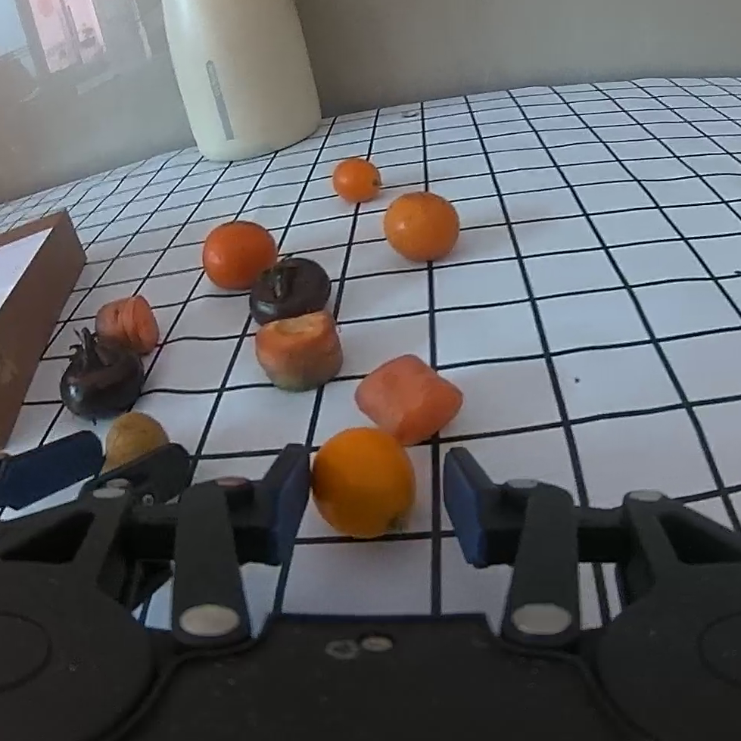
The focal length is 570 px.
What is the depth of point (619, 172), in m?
0.349
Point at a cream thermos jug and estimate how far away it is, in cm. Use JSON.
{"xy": [241, 66], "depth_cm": 46.3}
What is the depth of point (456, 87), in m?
0.576
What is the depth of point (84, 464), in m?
0.186
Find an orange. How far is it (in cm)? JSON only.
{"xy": [363, 482], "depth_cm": 15.5}
